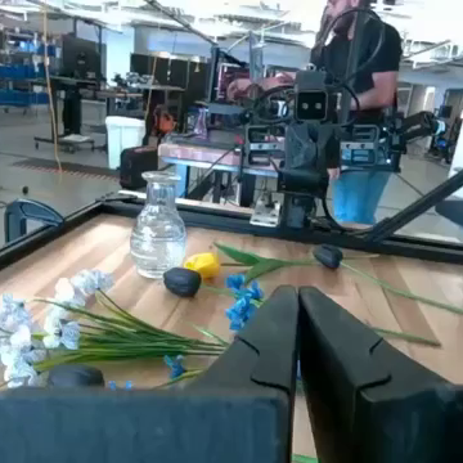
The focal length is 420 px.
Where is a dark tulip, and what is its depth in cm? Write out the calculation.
Location: (180, 278)
Endpoints: (163, 282), (201, 282)
Size in the image = 201 - 163 = 38 px
Real size ≈ 4.6 cm
Distance = focal length * real size / size in the image = 420 * 4.6 / 38 = 50.8 cm
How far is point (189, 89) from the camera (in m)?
4.871
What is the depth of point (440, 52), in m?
4.117
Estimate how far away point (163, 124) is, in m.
5.031
